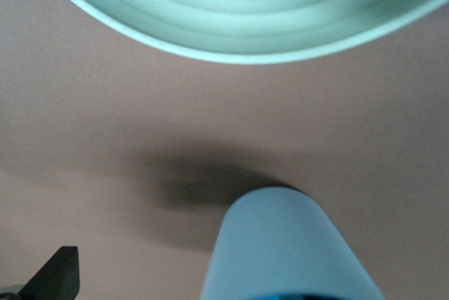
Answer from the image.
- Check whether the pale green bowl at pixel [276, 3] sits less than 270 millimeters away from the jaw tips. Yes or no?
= Yes
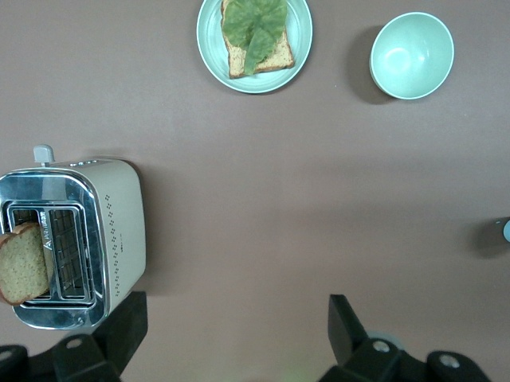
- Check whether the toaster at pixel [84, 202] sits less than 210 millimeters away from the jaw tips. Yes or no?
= No
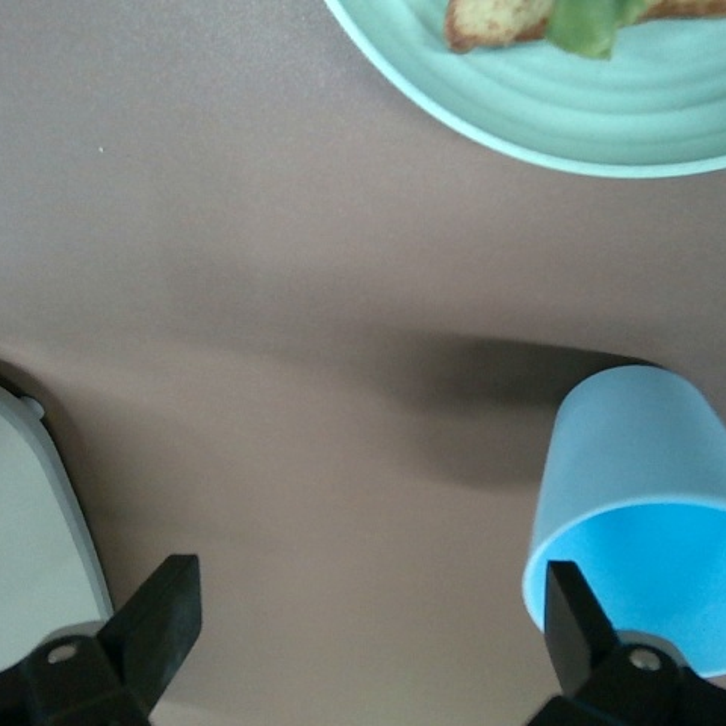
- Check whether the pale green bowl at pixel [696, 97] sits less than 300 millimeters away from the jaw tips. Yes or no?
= Yes
